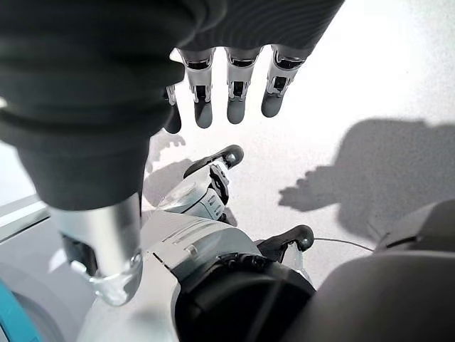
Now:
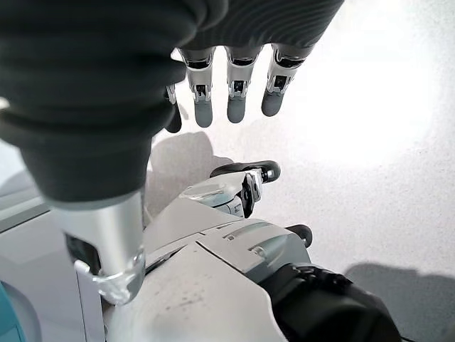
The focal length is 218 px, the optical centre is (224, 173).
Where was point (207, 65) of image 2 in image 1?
on the gripper
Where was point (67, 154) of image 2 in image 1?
on the gripper
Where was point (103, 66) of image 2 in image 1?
on the gripper
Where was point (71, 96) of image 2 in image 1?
on the gripper
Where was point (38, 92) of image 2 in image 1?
on the gripper
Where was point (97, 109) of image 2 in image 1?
on the gripper
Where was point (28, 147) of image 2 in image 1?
on the gripper
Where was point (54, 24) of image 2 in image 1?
on the gripper
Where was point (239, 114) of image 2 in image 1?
on the gripper
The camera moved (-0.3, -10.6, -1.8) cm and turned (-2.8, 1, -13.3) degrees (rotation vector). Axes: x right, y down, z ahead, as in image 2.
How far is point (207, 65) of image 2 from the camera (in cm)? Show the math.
In image 1: it moves with the camera, so can't triangulate
Depth by eye ≈ 12.3 cm
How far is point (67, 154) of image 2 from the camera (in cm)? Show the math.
In image 1: it moves with the camera, so can't triangulate
Depth by eye ≈ 5.0 cm
